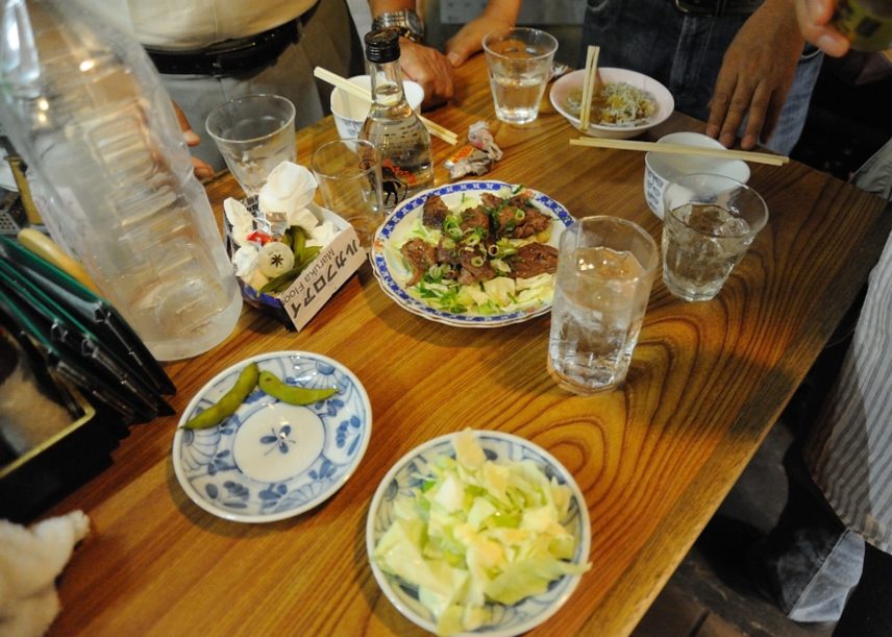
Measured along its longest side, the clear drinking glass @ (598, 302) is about 5.0 in.
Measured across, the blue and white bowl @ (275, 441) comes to 5.6 in.
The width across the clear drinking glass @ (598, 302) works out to 2.6 in.
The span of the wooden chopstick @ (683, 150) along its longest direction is 7.6 in.
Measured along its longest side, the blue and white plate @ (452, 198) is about 6.9 in.
